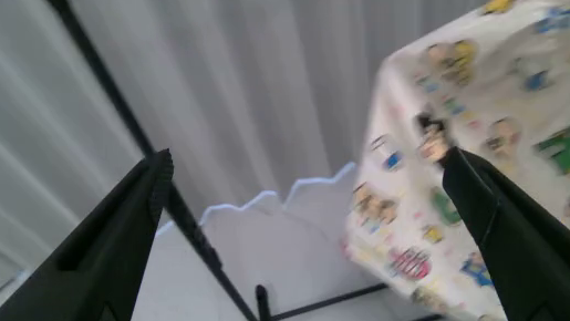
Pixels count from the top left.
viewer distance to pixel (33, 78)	1.09m
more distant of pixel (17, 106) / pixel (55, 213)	pixel (55, 213)
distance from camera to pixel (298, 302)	1.19m
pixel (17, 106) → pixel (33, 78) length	0.12m
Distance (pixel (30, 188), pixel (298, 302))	1.05m
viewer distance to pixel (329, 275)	1.26m
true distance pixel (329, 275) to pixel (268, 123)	0.59m
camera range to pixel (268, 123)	1.36m
